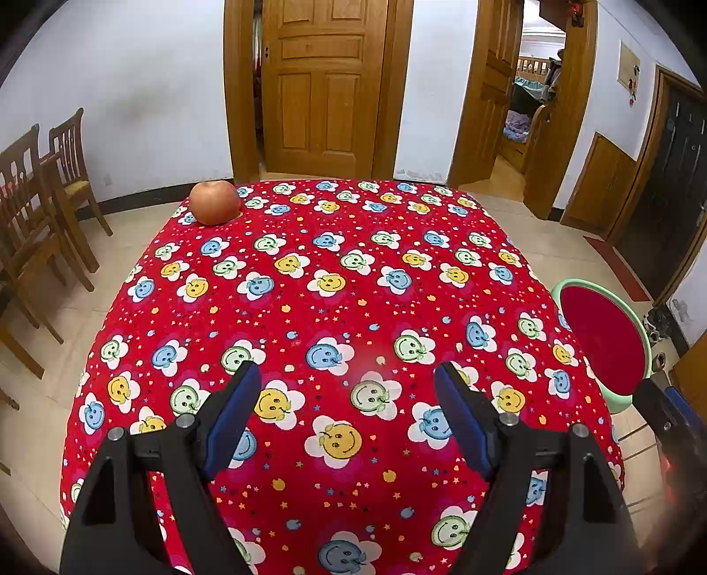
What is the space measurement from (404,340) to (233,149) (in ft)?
5.28

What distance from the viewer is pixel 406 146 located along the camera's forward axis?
1.39 m

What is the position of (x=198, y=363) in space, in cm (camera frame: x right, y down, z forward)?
(-13.0, 6.0, 20.1)

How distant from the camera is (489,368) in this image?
21.6 cm

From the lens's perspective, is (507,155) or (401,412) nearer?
(401,412)

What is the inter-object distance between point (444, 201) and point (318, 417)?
1.343 ft

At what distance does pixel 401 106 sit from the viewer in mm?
1206

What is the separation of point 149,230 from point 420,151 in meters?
1.72

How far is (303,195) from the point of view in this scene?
41.6 centimetres

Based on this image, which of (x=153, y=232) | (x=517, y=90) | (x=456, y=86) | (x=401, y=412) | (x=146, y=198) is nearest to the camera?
(x=401, y=412)

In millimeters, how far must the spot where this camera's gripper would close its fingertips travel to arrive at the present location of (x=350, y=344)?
99

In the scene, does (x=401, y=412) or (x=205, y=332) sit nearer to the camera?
(x=401, y=412)

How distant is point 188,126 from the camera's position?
1.18 m

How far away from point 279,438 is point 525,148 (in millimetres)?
3591

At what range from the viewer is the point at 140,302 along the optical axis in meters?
0.24

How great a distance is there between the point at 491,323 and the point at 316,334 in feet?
0.58

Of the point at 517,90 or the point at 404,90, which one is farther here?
the point at 517,90

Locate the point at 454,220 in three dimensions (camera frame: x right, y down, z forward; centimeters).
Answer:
(16.3, -11.3, 39.4)

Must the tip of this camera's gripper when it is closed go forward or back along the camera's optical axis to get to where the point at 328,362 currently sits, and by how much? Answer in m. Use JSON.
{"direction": "forward", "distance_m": 0.085}

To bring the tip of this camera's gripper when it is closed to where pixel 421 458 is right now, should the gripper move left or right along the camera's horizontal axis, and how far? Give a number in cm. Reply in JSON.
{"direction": "right", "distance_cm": 5.1}

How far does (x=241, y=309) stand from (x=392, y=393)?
0.16 m

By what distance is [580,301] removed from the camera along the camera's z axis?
37.0 cm

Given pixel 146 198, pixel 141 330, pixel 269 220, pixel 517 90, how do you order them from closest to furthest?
pixel 141 330, pixel 269 220, pixel 146 198, pixel 517 90

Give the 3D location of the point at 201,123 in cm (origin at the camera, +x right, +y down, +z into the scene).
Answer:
(-86.1, -98.4, 117.7)

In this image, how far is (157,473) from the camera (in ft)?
0.42

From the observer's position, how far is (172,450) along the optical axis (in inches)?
2.13

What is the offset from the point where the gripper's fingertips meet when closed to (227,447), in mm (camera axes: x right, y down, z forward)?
(-40, 16, -59)
